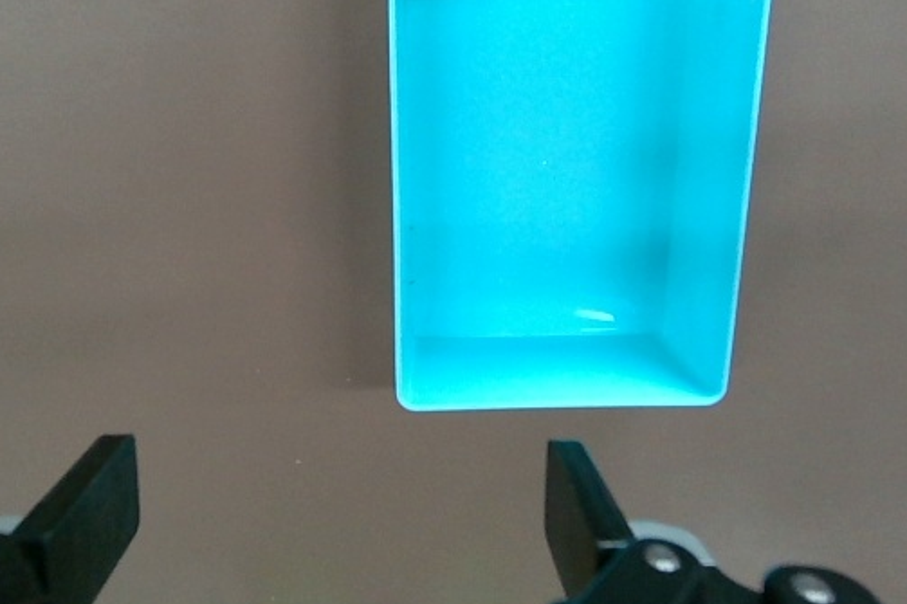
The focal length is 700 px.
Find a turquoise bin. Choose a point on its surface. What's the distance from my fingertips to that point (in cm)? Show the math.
Where the fingertips would meet: pixel (347, 455), depth ≈ 16.4 cm
Turquoise bin: pixel (576, 82), depth ≈ 54.5 cm
Ahead = object depth − fingertip depth = 54.5 − 16.4 = 38.1 cm
Right of the fingertips ≈ 15.3 cm
Down from the fingertips ≈ -15.3 cm
Total distance = √(ahead² + right² + down²) = √(38.1² + 15.3² + (-15.3)²) = 43.8 cm
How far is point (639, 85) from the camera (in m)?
0.544
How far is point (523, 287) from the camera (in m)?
0.585
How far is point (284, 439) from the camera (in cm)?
62.2
